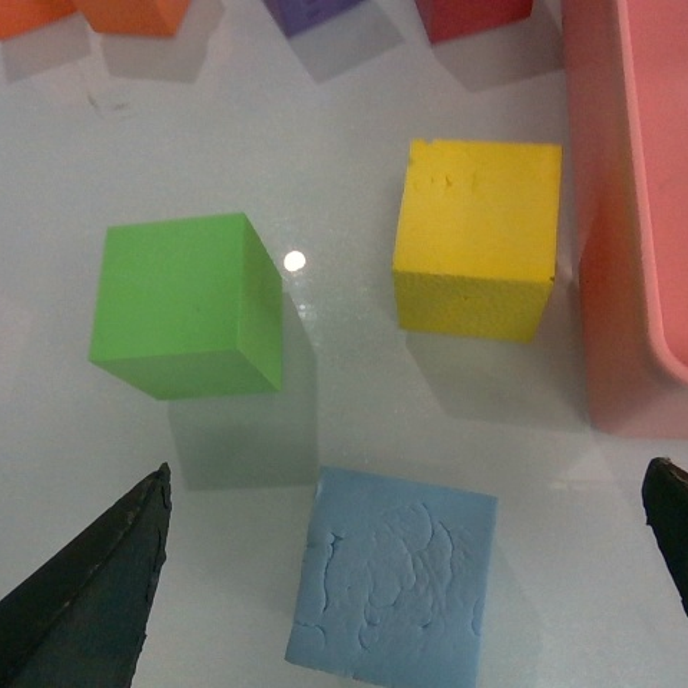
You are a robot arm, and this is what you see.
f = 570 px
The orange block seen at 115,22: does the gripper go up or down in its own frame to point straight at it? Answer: It's up.
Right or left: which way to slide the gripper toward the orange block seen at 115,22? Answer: From what I can see, left.
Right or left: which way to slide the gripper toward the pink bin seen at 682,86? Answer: From what I can see, right.
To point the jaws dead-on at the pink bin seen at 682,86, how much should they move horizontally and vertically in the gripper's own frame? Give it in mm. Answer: Move the gripper 172 millimeters right and 41 millimeters up.
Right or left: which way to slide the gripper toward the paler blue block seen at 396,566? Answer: From what I can see, right.
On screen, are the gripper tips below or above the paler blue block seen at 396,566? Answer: The gripper tips appear above the paler blue block seen at 396,566 in the 2D image.
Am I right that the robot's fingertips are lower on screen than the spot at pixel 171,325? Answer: Yes.
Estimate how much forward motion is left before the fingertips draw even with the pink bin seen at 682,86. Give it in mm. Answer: Still 252 millimeters.
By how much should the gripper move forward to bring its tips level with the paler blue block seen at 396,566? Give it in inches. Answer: That'd be 1.8 inches.
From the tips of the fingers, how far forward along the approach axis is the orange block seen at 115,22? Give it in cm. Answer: I'd say 34.4 centimeters.
